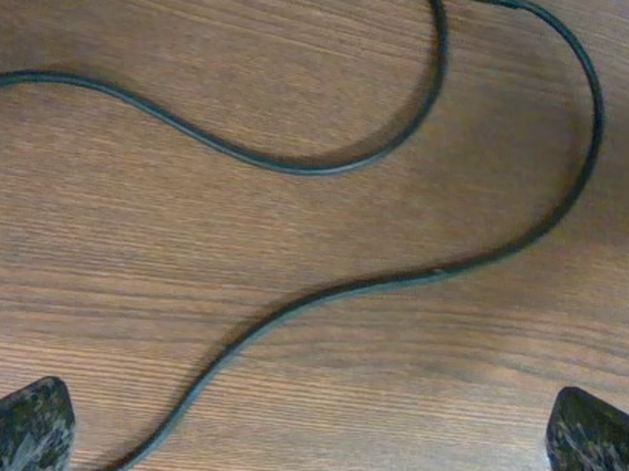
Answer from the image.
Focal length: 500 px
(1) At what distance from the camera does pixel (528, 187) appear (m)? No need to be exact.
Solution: 0.29 m
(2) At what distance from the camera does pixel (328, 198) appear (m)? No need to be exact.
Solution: 0.27 m
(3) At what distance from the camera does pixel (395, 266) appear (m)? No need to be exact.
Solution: 0.27 m
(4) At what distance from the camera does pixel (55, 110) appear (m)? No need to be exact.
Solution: 0.25 m
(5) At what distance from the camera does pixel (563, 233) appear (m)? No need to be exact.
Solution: 0.29 m
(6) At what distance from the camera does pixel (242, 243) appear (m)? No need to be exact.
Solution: 0.26 m
